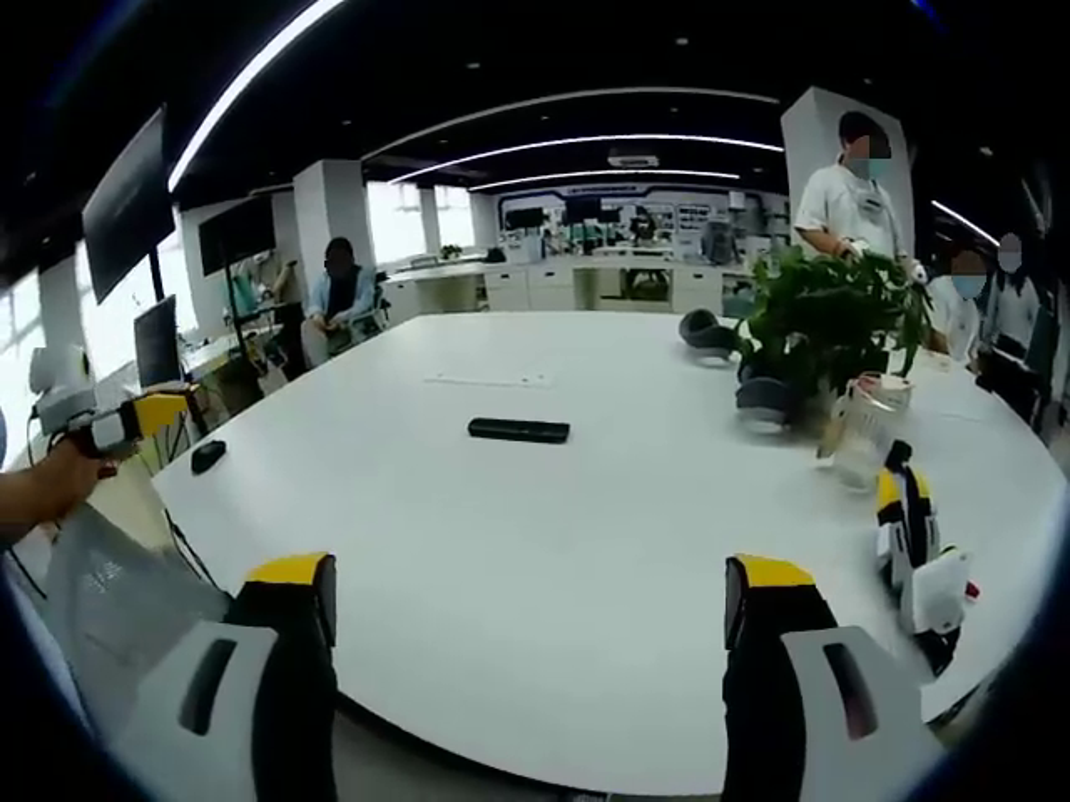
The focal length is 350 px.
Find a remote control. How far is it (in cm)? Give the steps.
Location: (519, 430)
Endpoints: (467, 426), (567, 434)
Apparent size = √((567 - 467)² + (434 - 426)²) = 100 px
Physical size ≈ 15.0 cm
Distance = focal length · physical size / apparent size = 350 · 15.0 / 100 = 52.5 cm
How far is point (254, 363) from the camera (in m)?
1.786
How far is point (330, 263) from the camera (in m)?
1.938
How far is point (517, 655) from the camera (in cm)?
22.0
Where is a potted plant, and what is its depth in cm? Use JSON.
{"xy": [820, 318], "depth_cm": 37.9}
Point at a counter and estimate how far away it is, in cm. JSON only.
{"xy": [552, 552], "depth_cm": 31.5}
